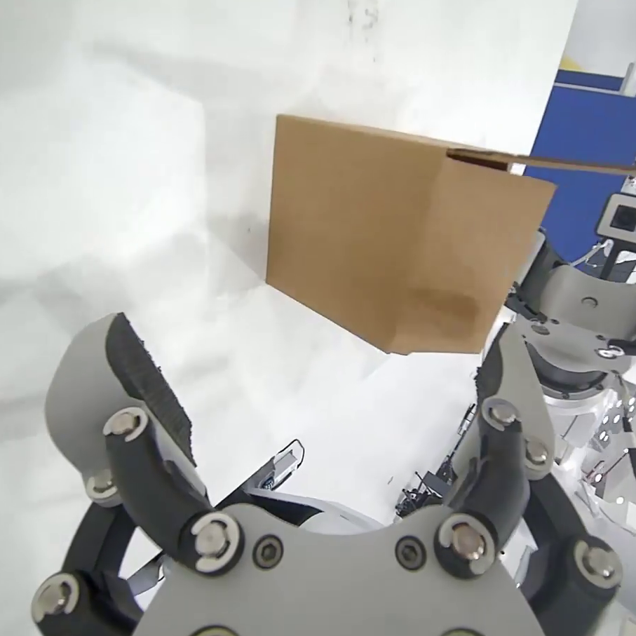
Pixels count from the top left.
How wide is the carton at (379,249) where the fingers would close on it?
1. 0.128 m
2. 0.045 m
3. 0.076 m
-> 3
